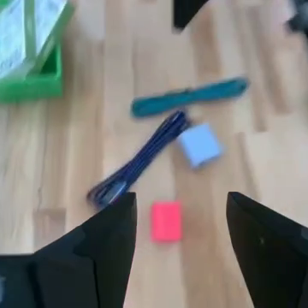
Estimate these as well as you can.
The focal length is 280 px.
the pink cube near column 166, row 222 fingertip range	19.4cm
